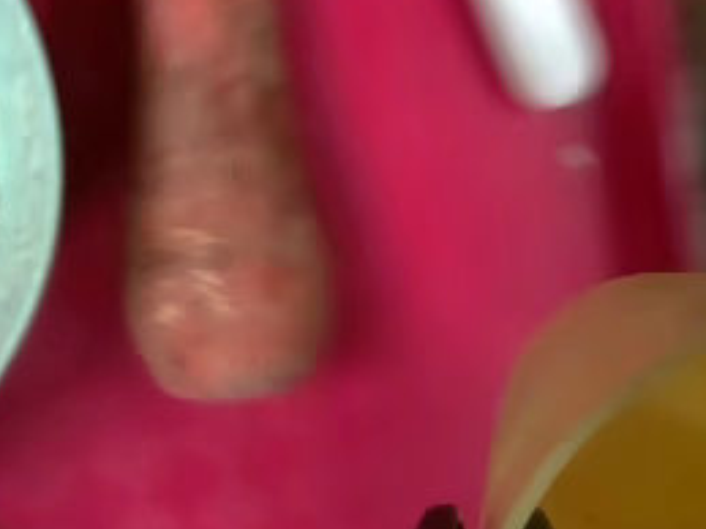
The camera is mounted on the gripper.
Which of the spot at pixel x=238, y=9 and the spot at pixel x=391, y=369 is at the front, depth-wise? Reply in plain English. Between the spot at pixel x=391, y=369 and the spot at pixel x=238, y=9, the nearer to the camera turns out to be the spot at pixel x=238, y=9.
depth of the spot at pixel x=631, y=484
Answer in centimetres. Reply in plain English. From where the picture was taken, the spot at pixel x=631, y=484 is about 14.8 centimeters away.
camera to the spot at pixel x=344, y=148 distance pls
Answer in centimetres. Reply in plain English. From the look of it, the spot at pixel x=344, y=148 is 19.3 centimeters from the camera.
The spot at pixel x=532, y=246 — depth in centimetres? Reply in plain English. From the viewpoint of this photo, the spot at pixel x=532, y=246 is 20.6 centimeters away.
